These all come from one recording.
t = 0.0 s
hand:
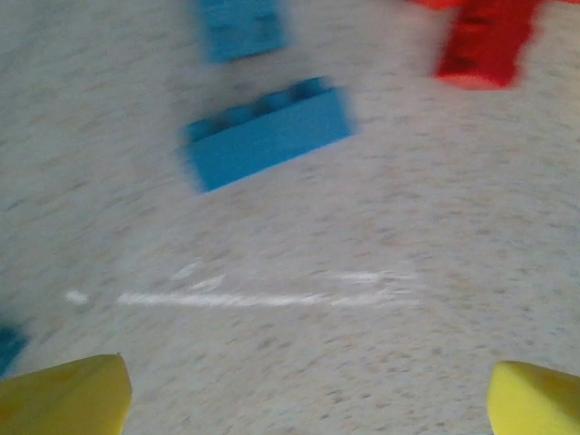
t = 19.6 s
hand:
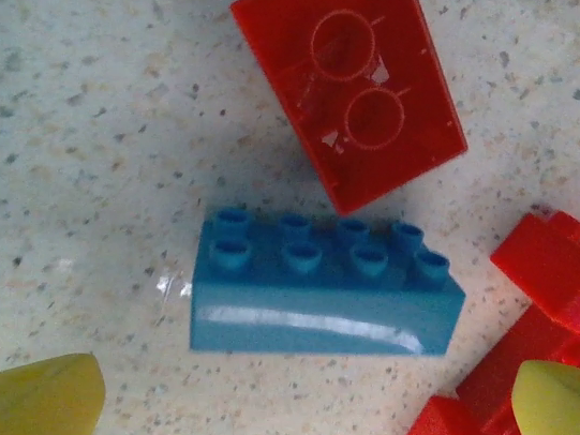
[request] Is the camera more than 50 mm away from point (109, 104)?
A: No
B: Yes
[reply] B
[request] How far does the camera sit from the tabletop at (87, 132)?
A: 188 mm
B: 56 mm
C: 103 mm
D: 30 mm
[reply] C
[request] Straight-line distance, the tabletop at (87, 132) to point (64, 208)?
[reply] 22 mm.
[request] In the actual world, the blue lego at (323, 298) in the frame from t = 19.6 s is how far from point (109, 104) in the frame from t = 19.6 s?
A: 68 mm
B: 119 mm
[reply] A
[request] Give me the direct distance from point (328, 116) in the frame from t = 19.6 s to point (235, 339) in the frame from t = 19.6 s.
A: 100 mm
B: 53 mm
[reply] B
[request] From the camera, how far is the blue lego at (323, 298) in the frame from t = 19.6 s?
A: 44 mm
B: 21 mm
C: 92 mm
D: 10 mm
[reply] C
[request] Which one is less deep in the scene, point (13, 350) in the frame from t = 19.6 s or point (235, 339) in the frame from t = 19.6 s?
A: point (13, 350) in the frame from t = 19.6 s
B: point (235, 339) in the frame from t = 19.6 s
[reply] B
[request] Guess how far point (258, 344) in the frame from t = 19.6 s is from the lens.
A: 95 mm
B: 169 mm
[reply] A
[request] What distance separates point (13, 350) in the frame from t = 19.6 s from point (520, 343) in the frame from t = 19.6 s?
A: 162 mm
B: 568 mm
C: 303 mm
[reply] A
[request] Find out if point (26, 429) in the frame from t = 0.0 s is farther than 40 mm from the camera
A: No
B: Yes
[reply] B
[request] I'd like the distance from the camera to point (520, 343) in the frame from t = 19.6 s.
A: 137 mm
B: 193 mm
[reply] A
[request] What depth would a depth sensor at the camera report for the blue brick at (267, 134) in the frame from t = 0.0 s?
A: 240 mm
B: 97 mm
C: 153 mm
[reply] C
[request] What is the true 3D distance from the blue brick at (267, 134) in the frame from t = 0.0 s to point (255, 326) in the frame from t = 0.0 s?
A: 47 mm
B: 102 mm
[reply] B
